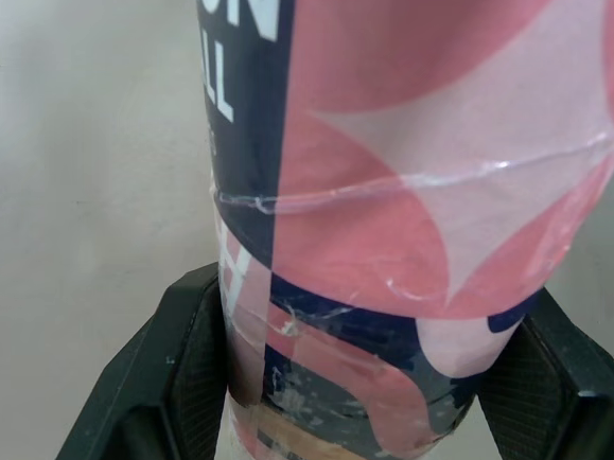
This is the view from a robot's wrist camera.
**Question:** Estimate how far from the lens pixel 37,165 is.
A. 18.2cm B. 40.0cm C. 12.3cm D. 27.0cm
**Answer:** C.

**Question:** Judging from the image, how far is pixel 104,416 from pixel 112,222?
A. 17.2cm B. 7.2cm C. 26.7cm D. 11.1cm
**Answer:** B.

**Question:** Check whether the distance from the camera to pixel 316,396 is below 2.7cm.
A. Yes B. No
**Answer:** B.

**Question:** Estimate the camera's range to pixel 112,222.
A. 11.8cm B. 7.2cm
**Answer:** A.

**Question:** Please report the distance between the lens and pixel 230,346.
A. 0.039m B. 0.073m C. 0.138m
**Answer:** B.

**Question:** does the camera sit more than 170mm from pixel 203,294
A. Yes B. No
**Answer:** B.

